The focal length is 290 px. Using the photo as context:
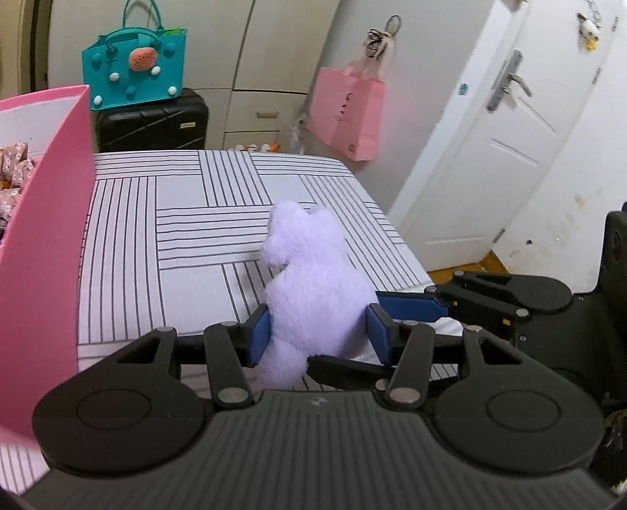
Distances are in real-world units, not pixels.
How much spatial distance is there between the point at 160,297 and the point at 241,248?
86mm

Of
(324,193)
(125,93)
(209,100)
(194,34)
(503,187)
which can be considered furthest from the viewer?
(503,187)

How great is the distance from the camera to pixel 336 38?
973mm

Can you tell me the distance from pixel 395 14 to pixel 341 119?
1.405 feet

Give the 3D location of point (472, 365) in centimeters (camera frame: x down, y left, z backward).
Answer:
(3.3, -4.3, -6.7)

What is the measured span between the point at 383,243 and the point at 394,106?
0.653 metres

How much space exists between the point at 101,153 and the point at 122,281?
20.6cm

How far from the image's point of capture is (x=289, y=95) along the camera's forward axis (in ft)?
3.705

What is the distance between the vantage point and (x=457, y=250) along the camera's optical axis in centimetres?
131.1

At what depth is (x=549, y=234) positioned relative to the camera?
1158 millimetres

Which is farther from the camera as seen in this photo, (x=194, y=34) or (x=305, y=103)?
(x=305, y=103)

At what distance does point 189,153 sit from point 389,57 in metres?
0.749

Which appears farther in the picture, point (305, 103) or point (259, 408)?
point (305, 103)

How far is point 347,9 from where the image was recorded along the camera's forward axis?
0.892 metres

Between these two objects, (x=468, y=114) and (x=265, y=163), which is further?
(x=468, y=114)

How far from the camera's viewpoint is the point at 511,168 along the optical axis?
97.3 cm

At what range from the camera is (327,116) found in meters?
0.956

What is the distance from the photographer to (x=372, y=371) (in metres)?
0.110

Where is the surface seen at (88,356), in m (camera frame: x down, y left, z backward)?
(0.074, 0.147, -0.137)

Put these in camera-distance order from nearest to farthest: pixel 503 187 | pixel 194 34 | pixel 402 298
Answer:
1. pixel 402 298
2. pixel 194 34
3. pixel 503 187

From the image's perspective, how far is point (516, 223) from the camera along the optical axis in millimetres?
1325

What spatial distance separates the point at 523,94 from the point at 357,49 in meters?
0.615

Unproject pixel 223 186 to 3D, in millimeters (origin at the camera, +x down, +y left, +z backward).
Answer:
(-63, 101, -306)
